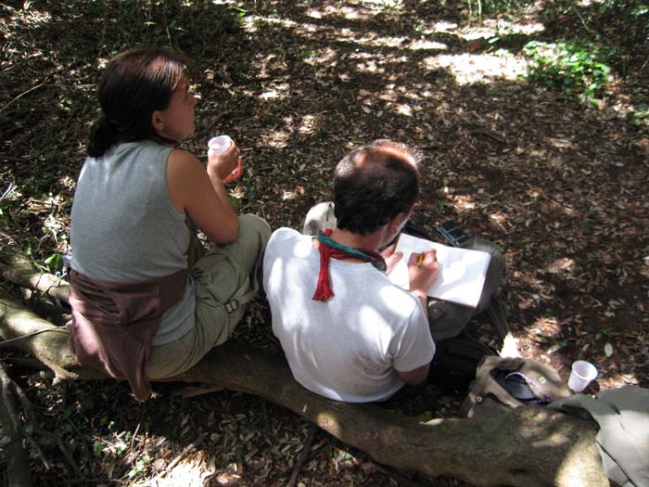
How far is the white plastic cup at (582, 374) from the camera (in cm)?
257.0
